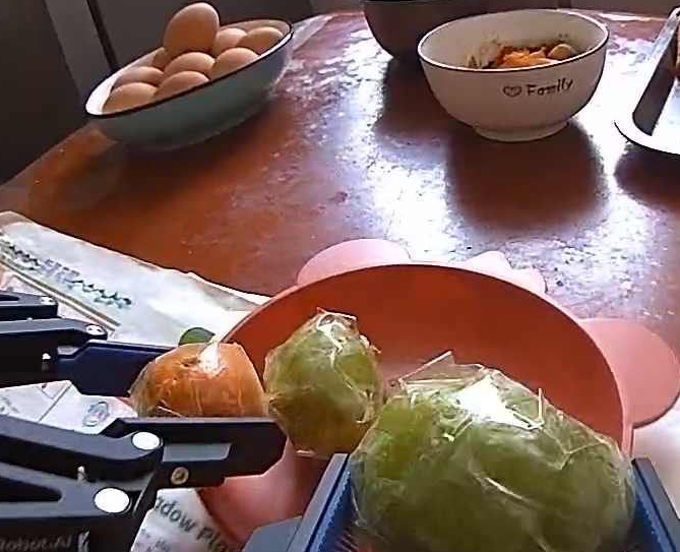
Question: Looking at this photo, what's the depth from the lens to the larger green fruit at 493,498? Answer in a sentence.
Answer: The larger green fruit at 493,498 lies at roughly 8.3 centimeters from the camera.

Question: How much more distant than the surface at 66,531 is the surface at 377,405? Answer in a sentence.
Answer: The depth of the surface at 377,405 exceeds that of the surface at 66,531 by 9.0 centimeters.

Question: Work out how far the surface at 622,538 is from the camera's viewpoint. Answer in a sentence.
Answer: The distance from the camera to the surface at 622,538 is 8.2 centimeters.

